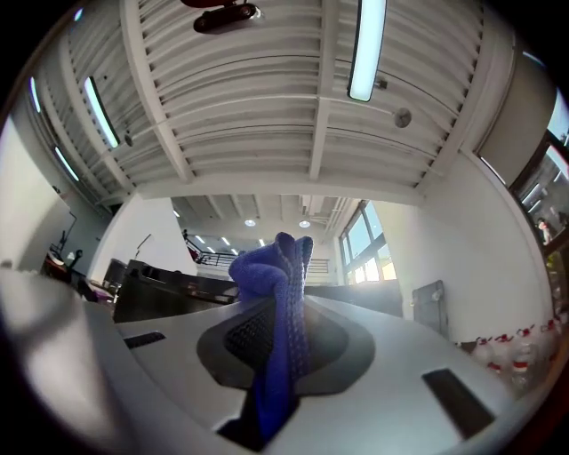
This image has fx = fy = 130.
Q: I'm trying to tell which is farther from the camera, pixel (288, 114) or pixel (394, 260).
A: pixel (394, 260)
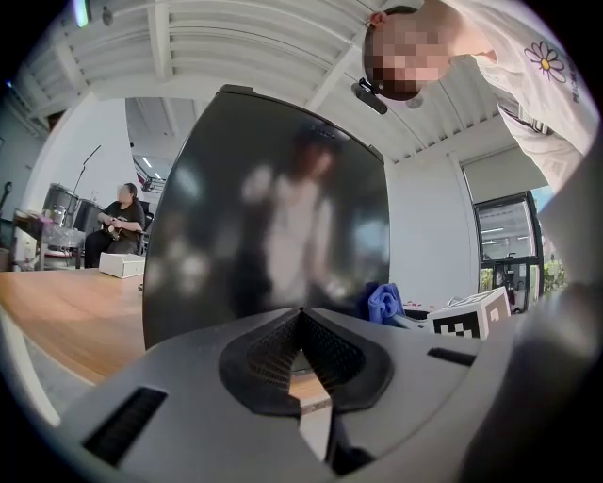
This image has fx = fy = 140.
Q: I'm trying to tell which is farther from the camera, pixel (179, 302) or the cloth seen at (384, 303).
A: the cloth seen at (384, 303)
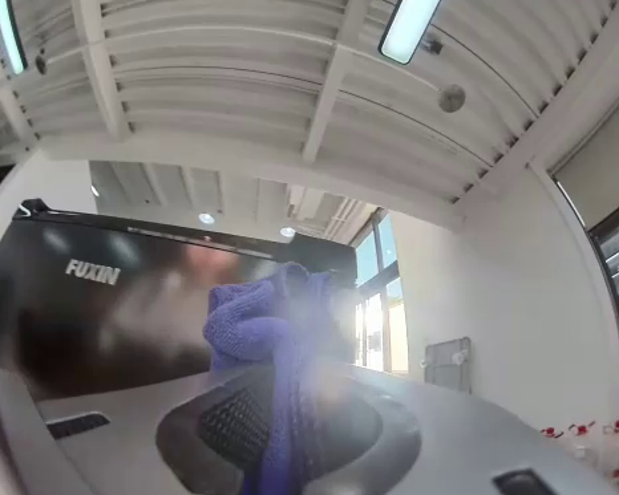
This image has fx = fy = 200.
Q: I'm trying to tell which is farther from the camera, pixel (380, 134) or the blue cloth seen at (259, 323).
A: pixel (380, 134)
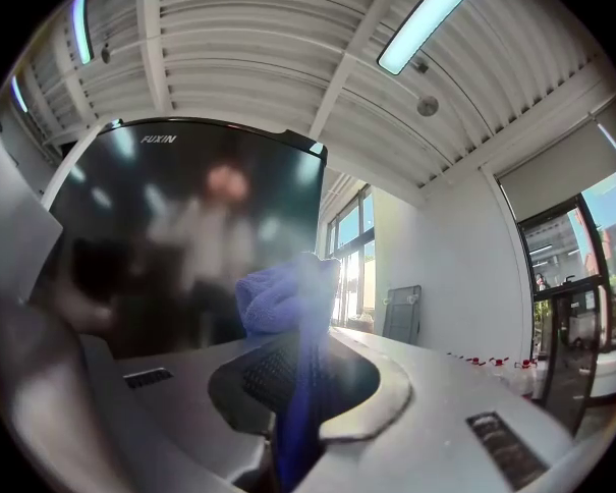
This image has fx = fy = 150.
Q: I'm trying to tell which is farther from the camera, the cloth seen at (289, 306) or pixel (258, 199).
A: pixel (258, 199)
